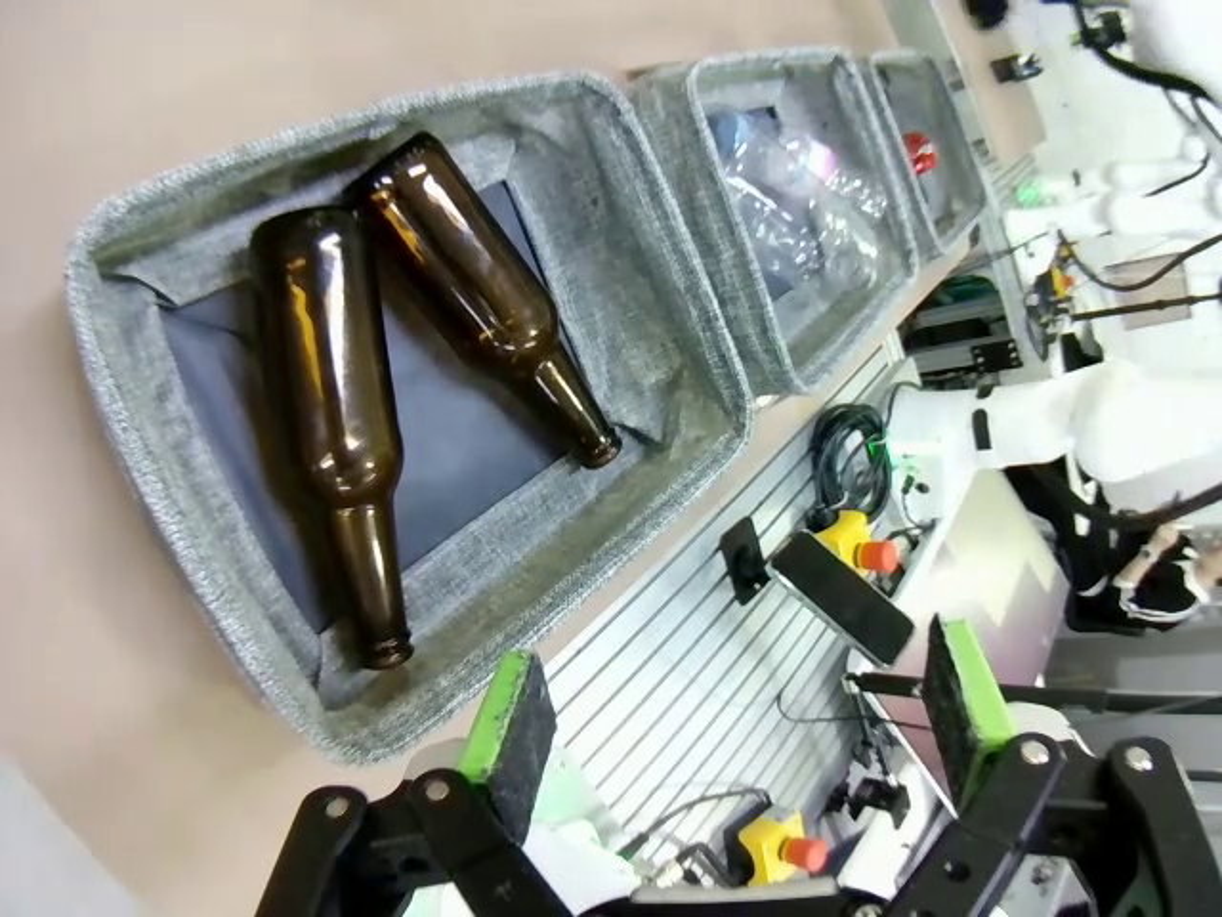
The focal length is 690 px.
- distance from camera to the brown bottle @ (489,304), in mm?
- Around 314 mm
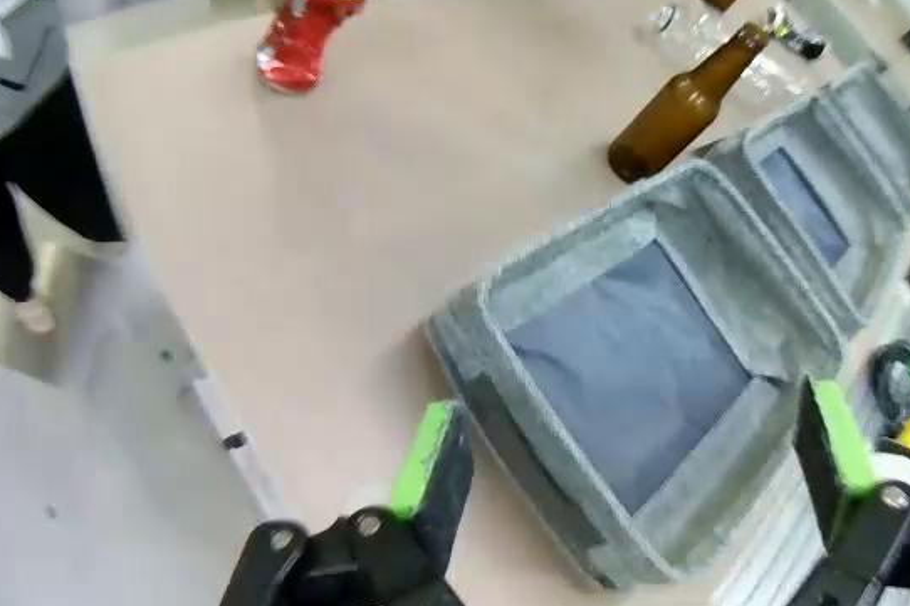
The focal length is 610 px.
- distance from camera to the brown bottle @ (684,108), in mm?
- Around 494 mm
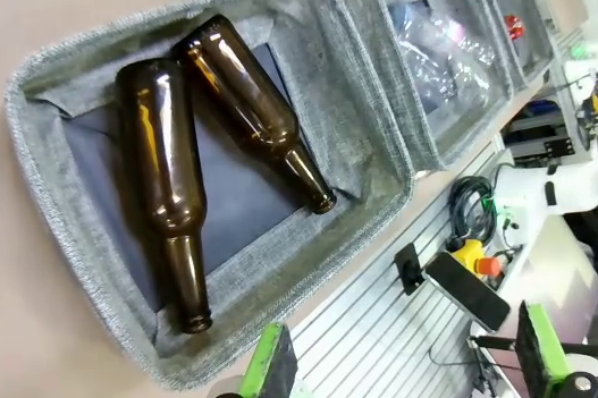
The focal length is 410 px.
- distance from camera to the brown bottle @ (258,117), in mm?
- Around 314 mm
